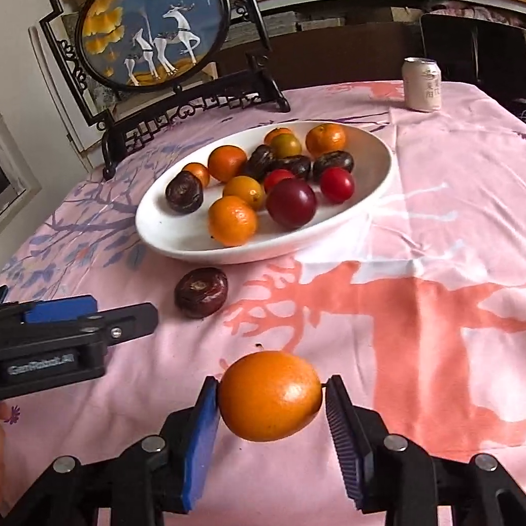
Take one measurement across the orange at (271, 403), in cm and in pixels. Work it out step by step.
True span ≈ 3.3 cm
Edge pixels: (257, 352), (281, 438)
Span in pixels = √((281 − 257)² + (438 − 352)²) = 89 px
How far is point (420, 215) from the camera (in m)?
0.229
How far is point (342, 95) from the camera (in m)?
0.504
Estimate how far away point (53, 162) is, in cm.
108.0
